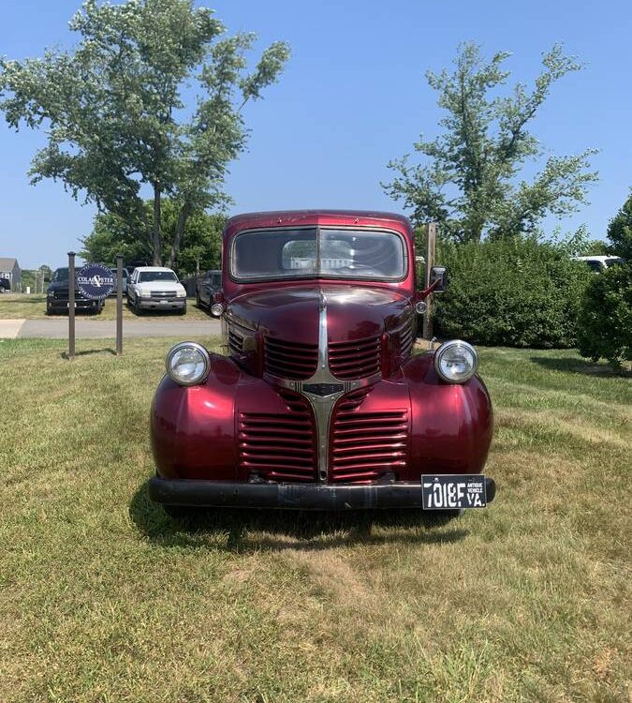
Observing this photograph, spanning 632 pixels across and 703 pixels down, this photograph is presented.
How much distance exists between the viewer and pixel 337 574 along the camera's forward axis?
317cm

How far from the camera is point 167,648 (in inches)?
100

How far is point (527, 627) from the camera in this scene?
8.80 feet

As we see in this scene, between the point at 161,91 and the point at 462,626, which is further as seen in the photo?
the point at 161,91

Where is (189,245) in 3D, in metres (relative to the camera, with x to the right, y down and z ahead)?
(-9.10, -7.65, 44.78)

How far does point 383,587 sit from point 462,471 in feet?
2.59

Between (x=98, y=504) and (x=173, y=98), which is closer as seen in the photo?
(x=98, y=504)

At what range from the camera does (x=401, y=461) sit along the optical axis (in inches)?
133

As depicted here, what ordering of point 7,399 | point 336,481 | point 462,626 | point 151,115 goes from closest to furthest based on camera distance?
point 462,626
point 336,481
point 7,399
point 151,115

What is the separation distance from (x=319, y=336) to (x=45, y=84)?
2775 centimetres

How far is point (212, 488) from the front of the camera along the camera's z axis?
3.23 metres

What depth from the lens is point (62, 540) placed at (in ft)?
11.7

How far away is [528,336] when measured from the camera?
42.8 ft

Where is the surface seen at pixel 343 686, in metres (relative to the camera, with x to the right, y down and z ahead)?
(0.10, 1.25, 2.32)

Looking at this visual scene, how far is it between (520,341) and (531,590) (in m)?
10.7

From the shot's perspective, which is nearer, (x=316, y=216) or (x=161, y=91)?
(x=316, y=216)

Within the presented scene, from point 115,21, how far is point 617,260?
23.6 m

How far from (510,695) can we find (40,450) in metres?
4.31

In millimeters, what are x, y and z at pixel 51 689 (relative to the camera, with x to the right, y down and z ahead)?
(-971, 1242, 2289)

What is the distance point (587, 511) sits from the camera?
400 centimetres

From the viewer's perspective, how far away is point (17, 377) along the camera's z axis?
29.0 ft

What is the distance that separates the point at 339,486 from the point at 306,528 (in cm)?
74

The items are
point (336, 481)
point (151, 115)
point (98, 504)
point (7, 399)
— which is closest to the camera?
point (336, 481)
